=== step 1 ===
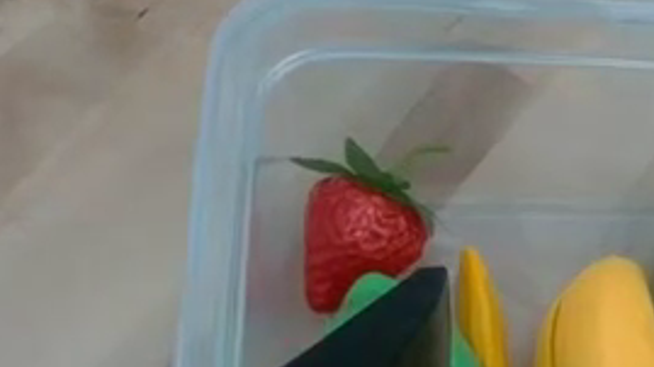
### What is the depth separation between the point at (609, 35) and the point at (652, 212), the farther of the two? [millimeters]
The front-to-back separation from the point at (609, 35) back to the point at (652, 212) is 47 millimetres.

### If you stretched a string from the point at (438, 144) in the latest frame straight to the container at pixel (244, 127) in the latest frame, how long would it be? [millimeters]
Going straight from the point at (438, 144) in the latest frame to the container at pixel (244, 127) in the latest frame covers 91 millimetres.

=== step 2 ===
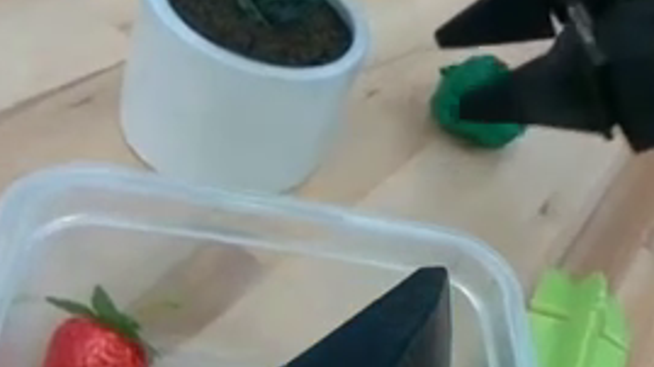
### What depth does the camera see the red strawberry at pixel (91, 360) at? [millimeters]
The red strawberry at pixel (91, 360) lies at roughly 263 millimetres from the camera.

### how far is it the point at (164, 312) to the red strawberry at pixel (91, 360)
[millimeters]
In the real scene, the point at (164, 312) and the red strawberry at pixel (91, 360) are separated by 39 millimetres, point to point.

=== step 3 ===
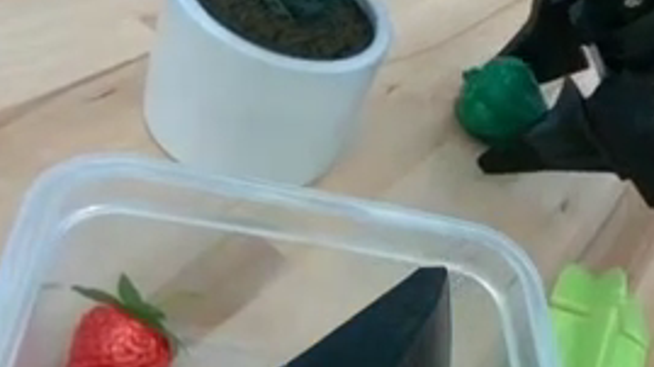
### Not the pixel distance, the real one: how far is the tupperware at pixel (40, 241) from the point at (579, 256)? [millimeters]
distance from the tupperware at pixel (40, 241) to the point at (579, 256) is roughly 265 millimetres

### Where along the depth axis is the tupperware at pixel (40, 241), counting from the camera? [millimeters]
The distance from the camera to the tupperware at pixel (40, 241) is 239 millimetres.

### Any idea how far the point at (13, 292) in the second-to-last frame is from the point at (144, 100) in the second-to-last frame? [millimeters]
A string stretched from the point at (13, 292) in the second-to-last frame to the point at (144, 100) in the second-to-last frame would measure 124 millimetres.

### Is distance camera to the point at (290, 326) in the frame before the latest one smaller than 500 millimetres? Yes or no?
yes

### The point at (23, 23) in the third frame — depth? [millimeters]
The z-distance from the camera to the point at (23, 23) in the third frame is 397 millimetres.

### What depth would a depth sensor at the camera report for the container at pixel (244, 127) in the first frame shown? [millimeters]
The camera sees the container at pixel (244, 127) in the first frame shown at a depth of 163 millimetres.

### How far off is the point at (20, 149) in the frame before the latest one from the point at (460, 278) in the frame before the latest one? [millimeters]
The distance of the point at (460, 278) in the frame before the latest one from the point at (20, 149) in the frame before the latest one is about 187 millimetres.

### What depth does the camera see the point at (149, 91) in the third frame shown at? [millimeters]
From the lens, the point at (149, 91) in the third frame shown is about 368 millimetres away.

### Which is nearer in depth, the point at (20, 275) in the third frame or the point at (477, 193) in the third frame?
Comparing the point at (20, 275) in the third frame with the point at (477, 193) in the third frame, the nearer to the camera is the point at (20, 275) in the third frame.

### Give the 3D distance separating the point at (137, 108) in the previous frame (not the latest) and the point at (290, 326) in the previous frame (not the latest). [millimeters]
From the point at (137, 108) in the previous frame (not the latest) to the point at (290, 326) in the previous frame (not the latest) it is 114 millimetres.

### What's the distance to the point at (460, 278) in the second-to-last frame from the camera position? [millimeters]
The point at (460, 278) in the second-to-last frame lies at roughly 293 millimetres from the camera.

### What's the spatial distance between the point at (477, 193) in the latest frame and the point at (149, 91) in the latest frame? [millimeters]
The Euclidean distance from the point at (477, 193) in the latest frame to the point at (149, 91) in the latest frame measures 166 millimetres.

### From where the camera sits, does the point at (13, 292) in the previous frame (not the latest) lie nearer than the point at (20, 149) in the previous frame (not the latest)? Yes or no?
yes

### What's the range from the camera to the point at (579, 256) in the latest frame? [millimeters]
From where the picture was taken, the point at (579, 256) in the latest frame is about 400 millimetres away.

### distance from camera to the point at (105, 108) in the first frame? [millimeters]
The camera is separated from the point at (105, 108) in the first frame by 244 millimetres.

